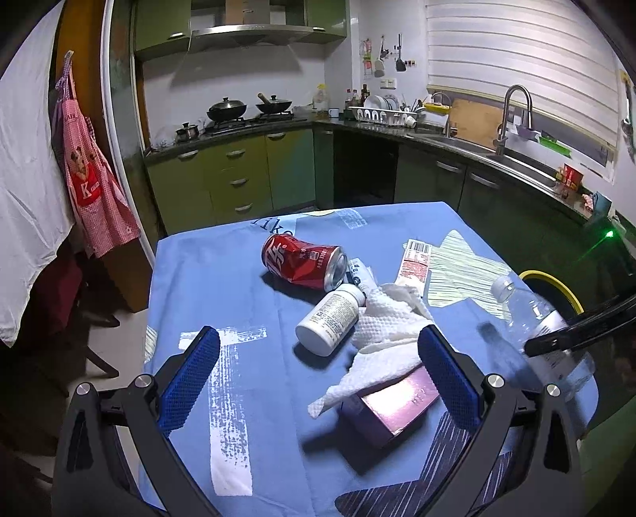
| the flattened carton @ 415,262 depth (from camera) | 31 centimetres |
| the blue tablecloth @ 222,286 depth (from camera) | 36 centimetres |
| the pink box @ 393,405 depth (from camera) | 14 centimetres |
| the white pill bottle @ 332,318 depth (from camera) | 25 centimetres |
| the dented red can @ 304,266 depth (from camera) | 32 centimetres |
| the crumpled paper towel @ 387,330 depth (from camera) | 20 centimetres |
